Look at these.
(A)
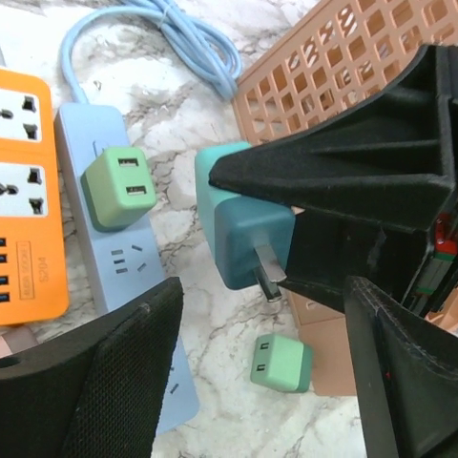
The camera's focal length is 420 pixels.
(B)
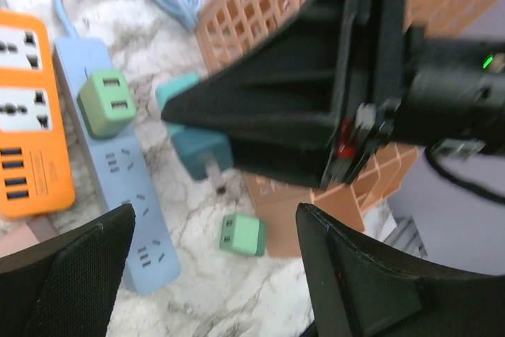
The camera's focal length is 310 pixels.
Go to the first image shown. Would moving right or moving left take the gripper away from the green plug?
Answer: Right
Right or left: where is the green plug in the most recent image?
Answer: Left
